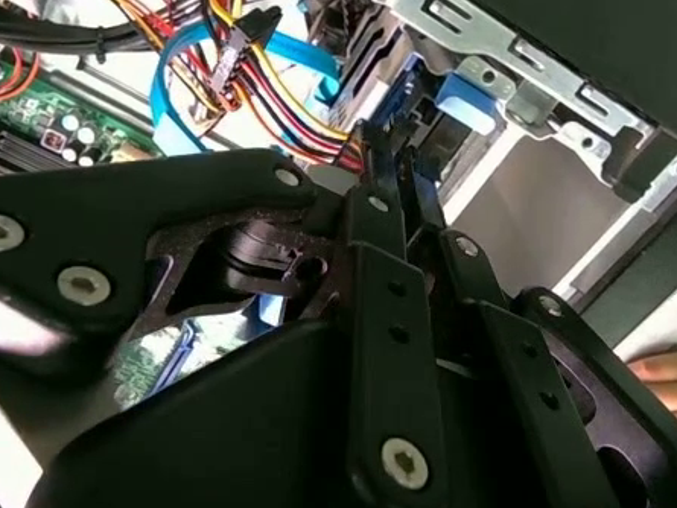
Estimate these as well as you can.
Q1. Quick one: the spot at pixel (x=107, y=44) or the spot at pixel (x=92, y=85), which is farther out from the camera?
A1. spot at pixel (x=92, y=85)

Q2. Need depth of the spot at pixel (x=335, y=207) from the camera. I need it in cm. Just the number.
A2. 12.0

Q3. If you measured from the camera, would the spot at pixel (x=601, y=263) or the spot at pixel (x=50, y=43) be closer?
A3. spot at pixel (x=601, y=263)

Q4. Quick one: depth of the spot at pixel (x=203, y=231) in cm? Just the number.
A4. 9.5

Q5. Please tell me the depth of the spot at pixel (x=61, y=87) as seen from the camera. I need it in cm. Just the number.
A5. 31.3

